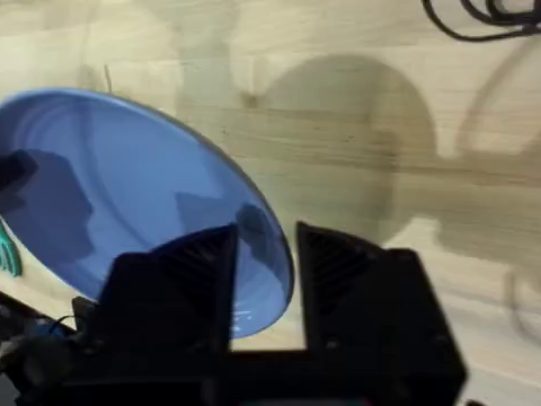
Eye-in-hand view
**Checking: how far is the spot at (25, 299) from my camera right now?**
That's 74.9 cm.

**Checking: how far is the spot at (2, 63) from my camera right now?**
That's 58.4 cm.

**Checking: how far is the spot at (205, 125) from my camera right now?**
That's 40.8 cm.

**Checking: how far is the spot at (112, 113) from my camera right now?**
That's 18.7 cm.

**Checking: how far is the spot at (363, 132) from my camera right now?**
That's 32.3 cm.

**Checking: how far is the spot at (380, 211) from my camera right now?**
That's 33.2 cm.

